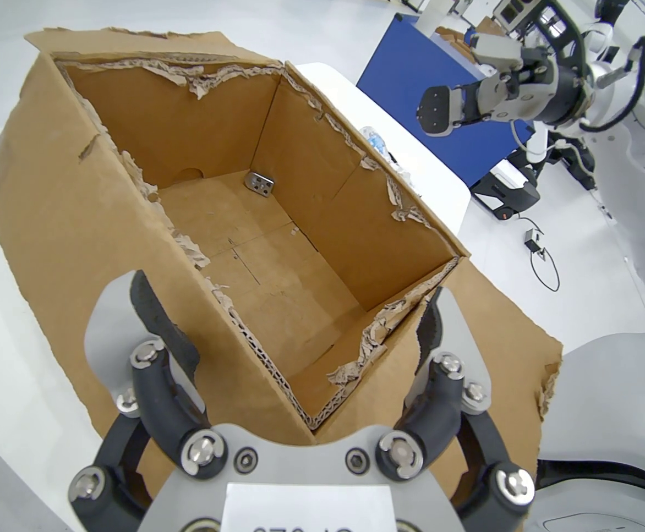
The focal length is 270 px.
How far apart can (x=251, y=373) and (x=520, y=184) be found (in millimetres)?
2754

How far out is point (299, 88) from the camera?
336 mm

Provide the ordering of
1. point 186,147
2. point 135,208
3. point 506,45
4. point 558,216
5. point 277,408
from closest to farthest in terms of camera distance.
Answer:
point 277,408 < point 135,208 < point 506,45 < point 186,147 < point 558,216

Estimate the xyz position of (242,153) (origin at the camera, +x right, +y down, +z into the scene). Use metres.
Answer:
(-0.119, -0.169, 0.389)

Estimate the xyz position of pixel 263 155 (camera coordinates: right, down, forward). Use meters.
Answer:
(-0.091, -0.170, 0.404)

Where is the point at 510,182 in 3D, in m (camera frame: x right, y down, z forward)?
(1.516, -0.673, 2.197)

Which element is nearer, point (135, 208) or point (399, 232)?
point (135, 208)

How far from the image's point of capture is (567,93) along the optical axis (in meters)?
0.268

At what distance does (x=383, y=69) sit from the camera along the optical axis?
3.222ft

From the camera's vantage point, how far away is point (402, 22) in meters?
0.882

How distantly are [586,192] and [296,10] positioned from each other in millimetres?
4966

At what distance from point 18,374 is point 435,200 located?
2.501 feet

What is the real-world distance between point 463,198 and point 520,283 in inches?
72.26

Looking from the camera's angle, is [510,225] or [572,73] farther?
[510,225]

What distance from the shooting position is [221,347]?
11.9cm

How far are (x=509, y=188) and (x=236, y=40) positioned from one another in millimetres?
2445

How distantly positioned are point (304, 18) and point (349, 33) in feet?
2.273

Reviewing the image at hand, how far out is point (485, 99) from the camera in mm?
303

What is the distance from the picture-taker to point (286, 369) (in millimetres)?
291

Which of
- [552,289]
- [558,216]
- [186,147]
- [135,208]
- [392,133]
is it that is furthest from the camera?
[558,216]

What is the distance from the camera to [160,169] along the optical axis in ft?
1.012

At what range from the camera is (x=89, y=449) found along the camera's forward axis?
17.5 cm
